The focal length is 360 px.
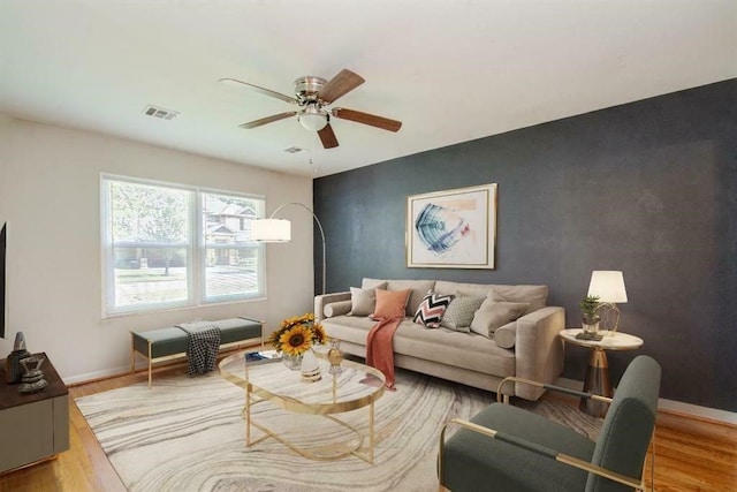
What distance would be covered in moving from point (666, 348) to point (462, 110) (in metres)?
2.59

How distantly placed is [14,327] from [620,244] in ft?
17.9

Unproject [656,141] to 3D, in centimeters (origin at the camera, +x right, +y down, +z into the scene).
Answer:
(238, -86, 295)

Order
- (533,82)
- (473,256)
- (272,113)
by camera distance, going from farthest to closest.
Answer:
(473,256) → (272,113) → (533,82)

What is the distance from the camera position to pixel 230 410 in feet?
9.61

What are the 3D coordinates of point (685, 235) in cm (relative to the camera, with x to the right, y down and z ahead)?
(250, -8, 282)

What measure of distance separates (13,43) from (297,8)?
5.75 feet

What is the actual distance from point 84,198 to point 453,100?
146 inches

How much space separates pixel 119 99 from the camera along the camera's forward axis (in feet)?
9.50

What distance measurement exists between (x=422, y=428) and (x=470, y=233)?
85.8 inches

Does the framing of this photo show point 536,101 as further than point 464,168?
No

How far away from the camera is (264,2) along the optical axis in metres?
1.79

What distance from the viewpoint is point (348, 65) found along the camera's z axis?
2.37m

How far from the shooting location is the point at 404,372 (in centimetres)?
383

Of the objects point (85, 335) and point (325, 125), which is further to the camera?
point (85, 335)

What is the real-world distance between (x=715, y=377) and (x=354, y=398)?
9.11 ft

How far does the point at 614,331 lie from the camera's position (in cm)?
302

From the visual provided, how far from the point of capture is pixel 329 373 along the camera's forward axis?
257 cm

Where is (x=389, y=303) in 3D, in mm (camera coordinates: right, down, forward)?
(241, 651, 4051)

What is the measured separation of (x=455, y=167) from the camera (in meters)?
4.21

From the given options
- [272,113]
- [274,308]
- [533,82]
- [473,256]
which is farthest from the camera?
[274,308]

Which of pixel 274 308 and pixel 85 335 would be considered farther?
pixel 274 308

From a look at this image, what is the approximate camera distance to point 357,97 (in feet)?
9.43
